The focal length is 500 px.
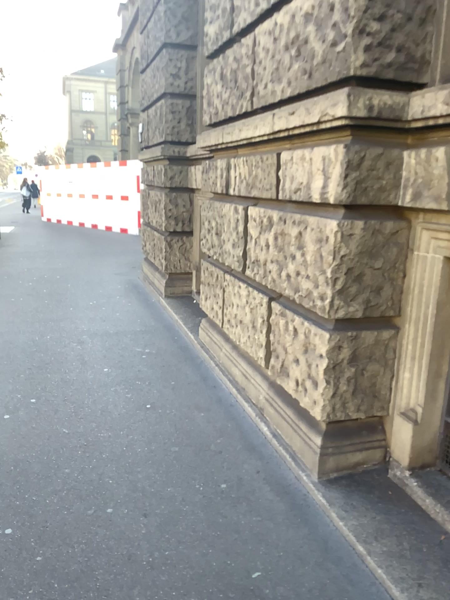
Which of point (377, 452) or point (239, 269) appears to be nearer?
point (377, 452)

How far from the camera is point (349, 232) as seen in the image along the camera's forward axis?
2.16 meters

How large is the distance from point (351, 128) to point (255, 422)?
1.77m

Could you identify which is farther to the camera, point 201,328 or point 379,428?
point 201,328

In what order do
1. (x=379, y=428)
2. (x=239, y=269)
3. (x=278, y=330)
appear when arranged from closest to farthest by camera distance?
(x=379, y=428)
(x=278, y=330)
(x=239, y=269)

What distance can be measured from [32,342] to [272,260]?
270cm

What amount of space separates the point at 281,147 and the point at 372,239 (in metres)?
0.82

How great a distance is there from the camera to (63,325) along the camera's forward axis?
4988 millimetres

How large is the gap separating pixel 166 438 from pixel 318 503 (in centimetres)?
99

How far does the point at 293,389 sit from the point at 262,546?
832 mm

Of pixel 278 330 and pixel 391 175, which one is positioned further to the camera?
pixel 278 330

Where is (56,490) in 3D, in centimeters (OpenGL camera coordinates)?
(-81, -94, -238)

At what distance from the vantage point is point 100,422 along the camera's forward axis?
305 centimetres

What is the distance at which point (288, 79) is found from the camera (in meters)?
2.50

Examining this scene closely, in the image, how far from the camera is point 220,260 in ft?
12.5

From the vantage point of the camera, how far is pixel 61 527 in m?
2.12

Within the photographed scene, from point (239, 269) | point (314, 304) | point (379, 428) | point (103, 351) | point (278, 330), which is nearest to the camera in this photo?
point (314, 304)

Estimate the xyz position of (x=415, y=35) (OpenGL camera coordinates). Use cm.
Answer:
(78, 106, -203)

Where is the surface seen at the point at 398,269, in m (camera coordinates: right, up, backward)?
(0.80, 0.11, -2.26)

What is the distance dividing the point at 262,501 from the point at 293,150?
5.72ft

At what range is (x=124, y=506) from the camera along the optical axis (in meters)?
2.26

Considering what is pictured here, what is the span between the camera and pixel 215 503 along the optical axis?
228 cm

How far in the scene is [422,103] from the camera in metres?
1.99
